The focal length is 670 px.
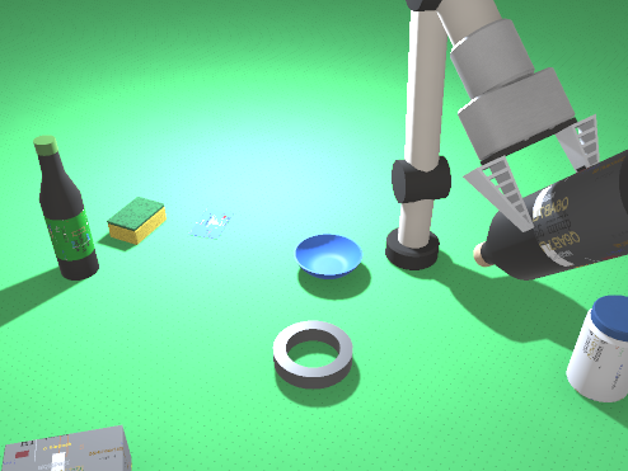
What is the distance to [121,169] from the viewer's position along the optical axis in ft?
4.46

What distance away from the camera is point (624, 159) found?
0.55 meters

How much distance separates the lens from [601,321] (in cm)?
81.1

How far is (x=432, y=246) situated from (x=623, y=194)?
55.9 centimetres

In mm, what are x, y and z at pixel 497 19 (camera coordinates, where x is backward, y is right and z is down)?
(-658, 177, -207)

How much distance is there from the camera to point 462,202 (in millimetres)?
1270

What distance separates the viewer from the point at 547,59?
73.89 inches

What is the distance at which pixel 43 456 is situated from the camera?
2.362 ft

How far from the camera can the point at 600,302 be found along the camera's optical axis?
83.9 cm

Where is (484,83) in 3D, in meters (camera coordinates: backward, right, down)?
(-0.650, 0.164, -0.145)

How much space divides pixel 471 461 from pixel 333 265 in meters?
0.41

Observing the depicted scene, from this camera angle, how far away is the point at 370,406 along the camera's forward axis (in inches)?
33.82
